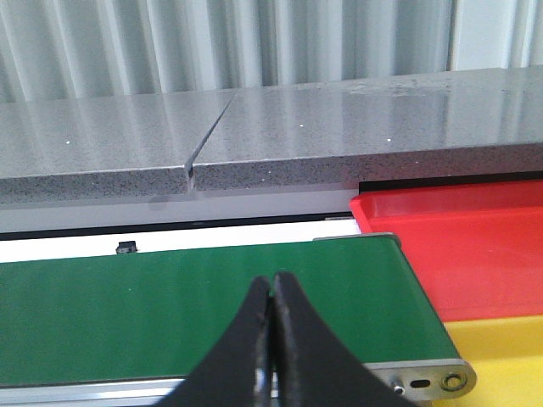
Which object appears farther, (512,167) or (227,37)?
(227,37)

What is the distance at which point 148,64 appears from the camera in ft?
3.76

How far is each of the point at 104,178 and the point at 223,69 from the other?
0.68 metres

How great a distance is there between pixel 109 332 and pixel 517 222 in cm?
48.6

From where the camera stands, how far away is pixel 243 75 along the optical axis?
1.12 meters

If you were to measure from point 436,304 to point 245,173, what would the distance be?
0.877 feet

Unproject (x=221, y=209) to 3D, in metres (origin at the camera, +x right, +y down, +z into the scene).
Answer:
(-0.066, 0.022, 0.571)

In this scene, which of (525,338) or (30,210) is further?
(30,210)

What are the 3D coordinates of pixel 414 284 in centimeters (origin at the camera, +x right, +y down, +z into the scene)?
(11.1, 6.9, 31.9)

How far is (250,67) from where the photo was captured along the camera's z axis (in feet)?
3.66

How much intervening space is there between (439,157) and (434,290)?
0.18 meters

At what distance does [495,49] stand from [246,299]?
3.858 ft

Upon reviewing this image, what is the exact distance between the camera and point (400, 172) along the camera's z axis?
532mm

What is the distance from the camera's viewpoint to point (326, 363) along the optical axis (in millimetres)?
71

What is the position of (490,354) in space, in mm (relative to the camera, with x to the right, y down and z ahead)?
(174, 126, 332)

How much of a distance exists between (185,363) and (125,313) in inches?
2.96

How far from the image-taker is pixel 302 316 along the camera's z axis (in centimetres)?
8.8

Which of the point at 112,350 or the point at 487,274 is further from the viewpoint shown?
the point at 487,274

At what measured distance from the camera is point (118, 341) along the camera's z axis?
287 mm

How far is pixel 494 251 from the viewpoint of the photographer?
0.47m

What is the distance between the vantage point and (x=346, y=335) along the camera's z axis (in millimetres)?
275

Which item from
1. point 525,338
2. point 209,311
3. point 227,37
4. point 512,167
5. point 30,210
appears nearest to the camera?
point 209,311

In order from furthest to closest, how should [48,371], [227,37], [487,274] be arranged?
[227,37] → [487,274] → [48,371]
